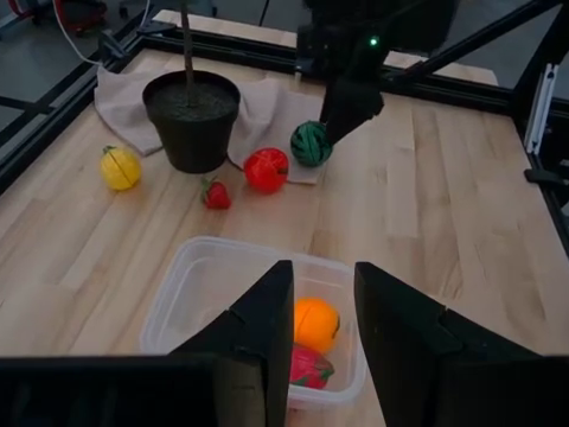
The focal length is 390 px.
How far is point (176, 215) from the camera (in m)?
0.48
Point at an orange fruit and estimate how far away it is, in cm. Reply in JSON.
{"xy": [315, 314], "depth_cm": 35.4}
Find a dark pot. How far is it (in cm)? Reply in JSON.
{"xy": [195, 138], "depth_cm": 47.0}
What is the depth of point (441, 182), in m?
0.58
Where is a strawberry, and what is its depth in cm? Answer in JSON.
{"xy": [215, 197], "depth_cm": 48.0}
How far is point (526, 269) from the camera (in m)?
0.48
